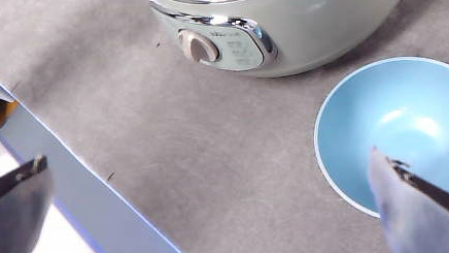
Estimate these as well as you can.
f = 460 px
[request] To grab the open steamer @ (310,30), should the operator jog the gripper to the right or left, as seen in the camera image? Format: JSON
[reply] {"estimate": "right"}
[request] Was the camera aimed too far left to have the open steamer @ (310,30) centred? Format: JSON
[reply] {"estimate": "yes"}
